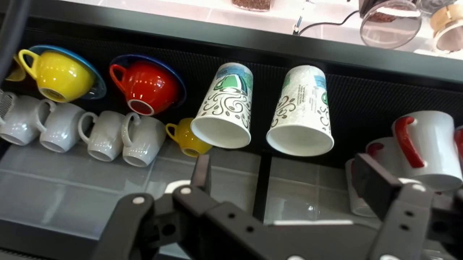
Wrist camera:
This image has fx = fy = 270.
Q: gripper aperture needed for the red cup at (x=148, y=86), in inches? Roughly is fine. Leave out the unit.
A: 3
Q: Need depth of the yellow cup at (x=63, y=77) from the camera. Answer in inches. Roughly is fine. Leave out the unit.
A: 17
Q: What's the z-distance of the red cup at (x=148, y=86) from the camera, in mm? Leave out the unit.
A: 427
